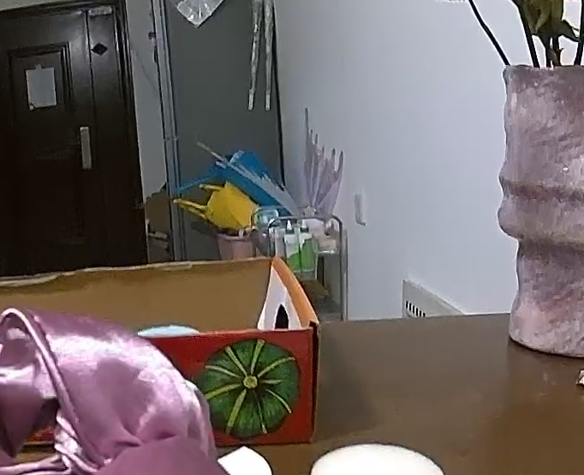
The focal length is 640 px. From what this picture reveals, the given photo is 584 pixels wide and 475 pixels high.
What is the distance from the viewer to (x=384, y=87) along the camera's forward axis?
1.624 metres

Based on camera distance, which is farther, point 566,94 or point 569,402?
point 566,94

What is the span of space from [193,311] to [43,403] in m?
0.418

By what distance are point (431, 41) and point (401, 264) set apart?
1.847 ft

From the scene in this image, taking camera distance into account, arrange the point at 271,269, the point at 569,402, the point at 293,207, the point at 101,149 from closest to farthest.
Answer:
the point at 569,402, the point at 271,269, the point at 293,207, the point at 101,149

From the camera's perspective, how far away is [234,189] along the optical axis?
264.6 cm

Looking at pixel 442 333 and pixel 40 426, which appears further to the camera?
pixel 442 333

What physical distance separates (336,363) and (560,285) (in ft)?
0.670

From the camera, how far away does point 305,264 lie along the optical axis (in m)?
1.931

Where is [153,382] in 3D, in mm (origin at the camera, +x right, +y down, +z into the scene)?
(-30, 32, 136)

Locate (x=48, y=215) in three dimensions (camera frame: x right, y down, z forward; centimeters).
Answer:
(-178.8, -20.3, 452.0)

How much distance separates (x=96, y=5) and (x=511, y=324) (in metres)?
4.515

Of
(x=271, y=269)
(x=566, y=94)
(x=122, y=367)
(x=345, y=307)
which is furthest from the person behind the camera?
(x=345, y=307)

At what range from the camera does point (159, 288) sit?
0.551 meters

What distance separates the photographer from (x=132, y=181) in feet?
15.201

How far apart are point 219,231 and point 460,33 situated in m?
1.717

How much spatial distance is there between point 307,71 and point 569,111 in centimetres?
201.0

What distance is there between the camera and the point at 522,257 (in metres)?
0.544

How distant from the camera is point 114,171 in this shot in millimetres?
4587

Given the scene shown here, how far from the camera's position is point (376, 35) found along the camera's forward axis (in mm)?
1625

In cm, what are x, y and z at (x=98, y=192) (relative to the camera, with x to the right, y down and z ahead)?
(-141.2, -35.9, 458.3)

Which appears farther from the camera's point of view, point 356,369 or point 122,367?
point 356,369

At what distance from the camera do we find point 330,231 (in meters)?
2.032
